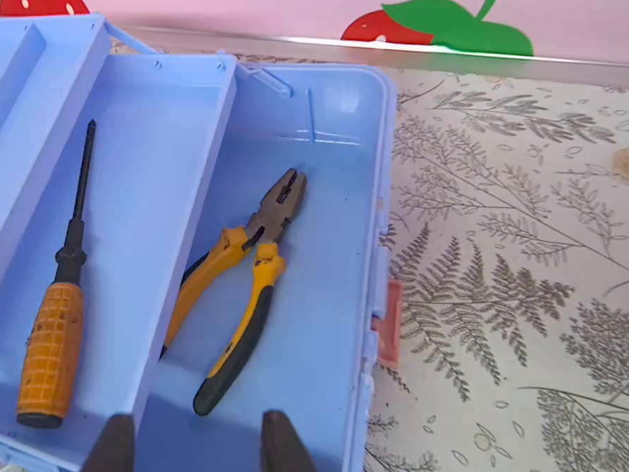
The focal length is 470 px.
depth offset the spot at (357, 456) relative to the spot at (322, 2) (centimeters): -19
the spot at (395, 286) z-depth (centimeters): 32
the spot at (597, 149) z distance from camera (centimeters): 36
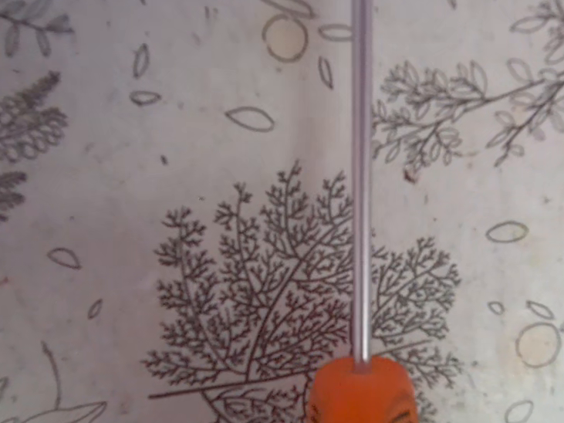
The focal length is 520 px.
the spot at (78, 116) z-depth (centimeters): 10
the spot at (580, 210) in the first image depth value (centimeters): 35
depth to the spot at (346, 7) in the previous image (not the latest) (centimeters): 41
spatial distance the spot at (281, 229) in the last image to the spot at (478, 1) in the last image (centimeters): 5
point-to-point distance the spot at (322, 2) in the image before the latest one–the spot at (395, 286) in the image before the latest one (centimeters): 24
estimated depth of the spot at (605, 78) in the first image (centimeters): 39
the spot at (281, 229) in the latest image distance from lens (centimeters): 10
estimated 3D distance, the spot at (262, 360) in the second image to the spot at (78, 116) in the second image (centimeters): 5
